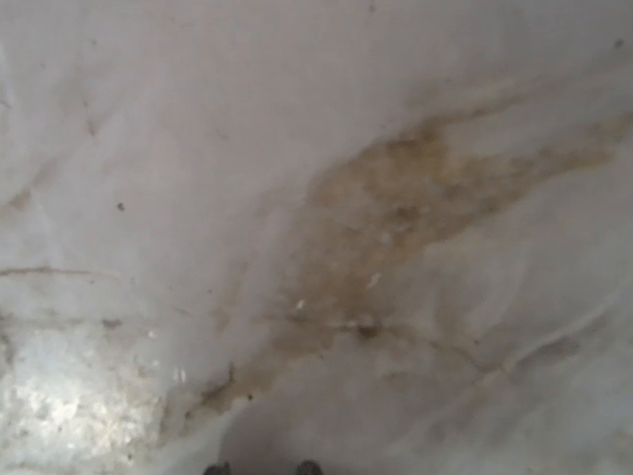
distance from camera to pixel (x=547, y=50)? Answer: approximately 8.4 centimeters
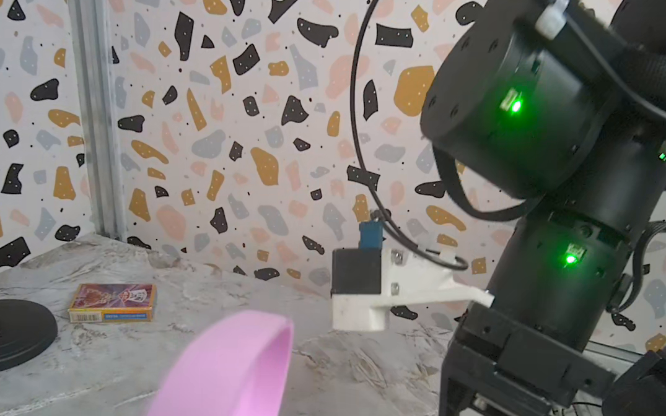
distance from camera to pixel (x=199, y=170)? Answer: approximately 72.6 centimeters
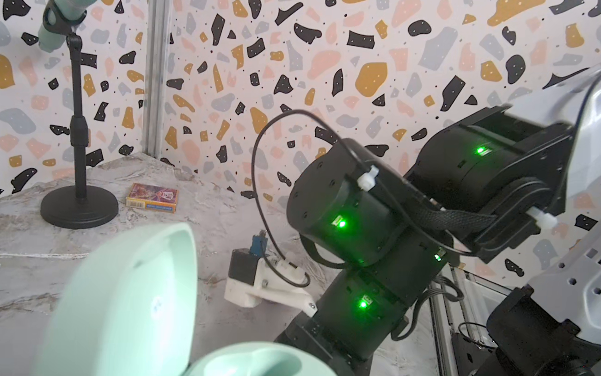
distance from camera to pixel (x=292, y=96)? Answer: approximately 69.8 centimeters
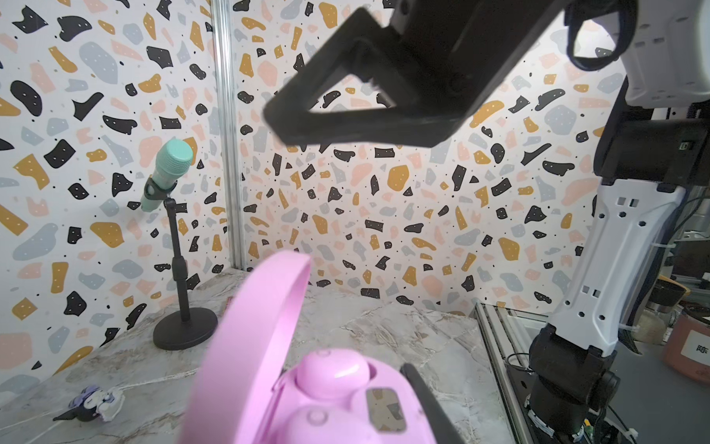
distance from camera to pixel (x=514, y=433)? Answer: approximately 38.5 centimeters
